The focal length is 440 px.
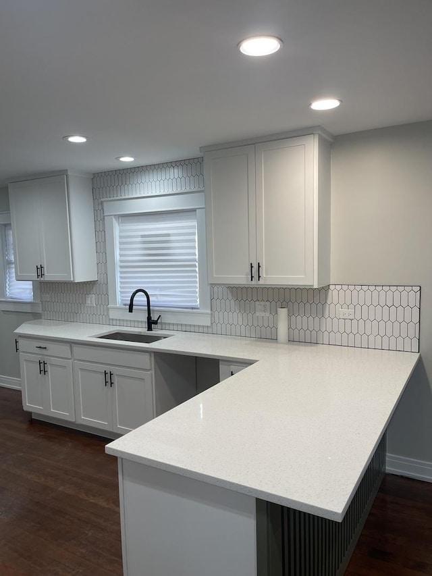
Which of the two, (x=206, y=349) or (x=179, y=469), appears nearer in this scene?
(x=179, y=469)

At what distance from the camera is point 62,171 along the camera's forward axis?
3979 mm

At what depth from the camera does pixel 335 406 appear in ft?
6.26

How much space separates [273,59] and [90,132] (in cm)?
141

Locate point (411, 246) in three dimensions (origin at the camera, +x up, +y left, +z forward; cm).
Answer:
(27, -126, 284)

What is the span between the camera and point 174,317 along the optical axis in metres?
3.90

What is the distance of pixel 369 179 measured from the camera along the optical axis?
294 cm

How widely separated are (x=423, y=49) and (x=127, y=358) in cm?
272

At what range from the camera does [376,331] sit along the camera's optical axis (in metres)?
2.98

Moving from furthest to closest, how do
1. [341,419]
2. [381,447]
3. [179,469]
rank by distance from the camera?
[381,447] > [341,419] > [179,469]

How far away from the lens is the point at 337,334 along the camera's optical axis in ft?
10.2

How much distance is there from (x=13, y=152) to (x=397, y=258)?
9.22 ft

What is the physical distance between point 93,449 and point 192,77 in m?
2.88

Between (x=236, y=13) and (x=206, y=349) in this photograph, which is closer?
(x=236, y=13)

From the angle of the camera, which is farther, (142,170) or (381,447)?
(142,170)

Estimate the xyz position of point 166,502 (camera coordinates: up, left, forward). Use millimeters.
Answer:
(-733, 169, 1501)

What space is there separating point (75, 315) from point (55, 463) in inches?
65.5

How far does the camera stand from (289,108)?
7.79 feet

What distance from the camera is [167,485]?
1492 millimetres

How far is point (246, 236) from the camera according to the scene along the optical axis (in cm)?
306

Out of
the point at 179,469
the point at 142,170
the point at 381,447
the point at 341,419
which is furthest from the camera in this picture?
the point at 142,170

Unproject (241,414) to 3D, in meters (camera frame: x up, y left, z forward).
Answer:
(-0.53, -0.11, 1.83)

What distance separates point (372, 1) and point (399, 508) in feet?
8.58
